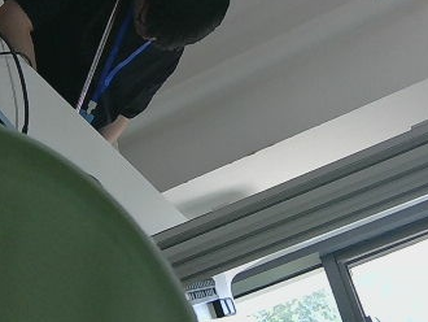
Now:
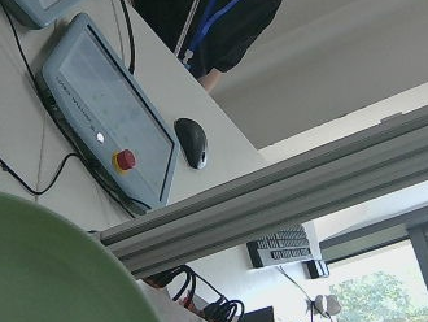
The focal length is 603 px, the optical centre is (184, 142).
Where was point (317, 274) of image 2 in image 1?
[222, 313]
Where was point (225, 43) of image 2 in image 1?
[127, 93]
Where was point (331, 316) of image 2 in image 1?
out of view
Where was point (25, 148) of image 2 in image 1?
out of view
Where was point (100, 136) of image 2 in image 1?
out of view
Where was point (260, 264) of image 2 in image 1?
hidden
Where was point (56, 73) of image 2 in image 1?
out of view
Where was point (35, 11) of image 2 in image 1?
out of view
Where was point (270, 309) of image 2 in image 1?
out of view
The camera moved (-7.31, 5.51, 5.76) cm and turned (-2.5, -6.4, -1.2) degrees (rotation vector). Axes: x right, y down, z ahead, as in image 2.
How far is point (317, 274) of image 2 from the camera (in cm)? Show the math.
Same point in image 1: (222, 313)
Lens distortion: small
With the camera's turn undone = (222, 313) rotated by (2.5, 6.4, 1.2) degrees = (286, 288)
Parallax in x = 286 − 317 = -31 px
Pixels from centre = 286 − 184 = 102 px
Depth = (focal length × move right − pixels from centre × move ahead) ÷ parallax = (603 × (-7.31) − 102 × 5.76) ÷ (-31) = (-4407.93 − 587.52) ÷ (-31) = -4995.45 ÷ (-31) = 161.1 cm
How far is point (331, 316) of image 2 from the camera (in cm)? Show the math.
Same point in image 1: out of view, so can't triangulate
Depth ≈ 160.9 cm
